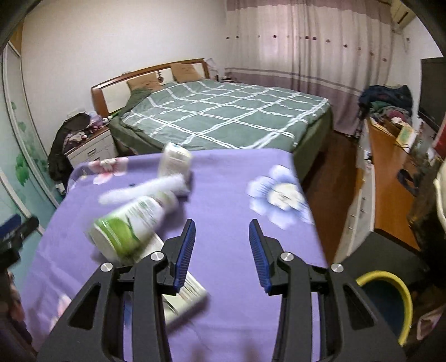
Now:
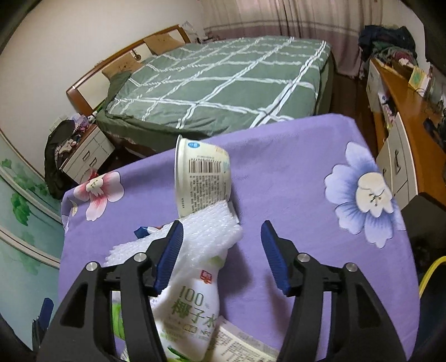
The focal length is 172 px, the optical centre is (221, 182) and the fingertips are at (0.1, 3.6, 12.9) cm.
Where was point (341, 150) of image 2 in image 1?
[266, 168]
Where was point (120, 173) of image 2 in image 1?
[128, 158]
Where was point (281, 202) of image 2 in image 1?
[218, 189]
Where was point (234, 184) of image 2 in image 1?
[194, 176]
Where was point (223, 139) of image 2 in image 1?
[196, 152]
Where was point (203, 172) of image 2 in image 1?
[176, 158]
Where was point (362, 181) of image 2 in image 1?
[276, 187]
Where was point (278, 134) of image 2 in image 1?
[230, 154]
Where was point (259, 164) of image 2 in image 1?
[212, 168]
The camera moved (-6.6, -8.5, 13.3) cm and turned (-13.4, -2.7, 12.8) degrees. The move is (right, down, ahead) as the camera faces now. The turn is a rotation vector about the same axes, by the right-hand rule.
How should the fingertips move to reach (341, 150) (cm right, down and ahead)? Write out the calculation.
Same point in image 1: (266, 168)
Lens distortion: too large to triangulate
Depth by eye ~ 18.6 cm
Right of the camera ~ 16.1 cm
Down from the camera ~ -4.3 cm
Offset = (right, down, depth) - fingertips = (16.1, -4.3, 18.6) - (0.1, 3.6, 12.9) = (16.0, -7.9, 5.7) cm
Is that point where the fingertips would close? no
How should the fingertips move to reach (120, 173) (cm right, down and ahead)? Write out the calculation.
Same point in image 1: (128, 158)
Lens distortion: large, but it mostly cancels out here
Without the rotation = (128, 158) rotated by (13.4, 2.7, -12.8) degrees = (127, 138)
Disparity in y = 138 - 173 = -35 px
Pixels from centre = 138 - 182 = -44 px
Depth = (focal length * move down - pixels from centre * move ahead) / disparity = (172 * (-8.5) - (-44) * 13.3) / (-35) = (-1462 - (-585.2)) / (-35) = -876.8 / (-35) = 25.1 cm
Right of the camera ~ -17.0 cm
Down from the camera ~ -1.5 cm
Offset = (right, down, depth) - fingertips = (-17.0, -1.5, 25.1) - (0.1, 3.6, 12.9) = (-17.1, -5.1, 12.2) cm
Is that point where the fingertips would close? no
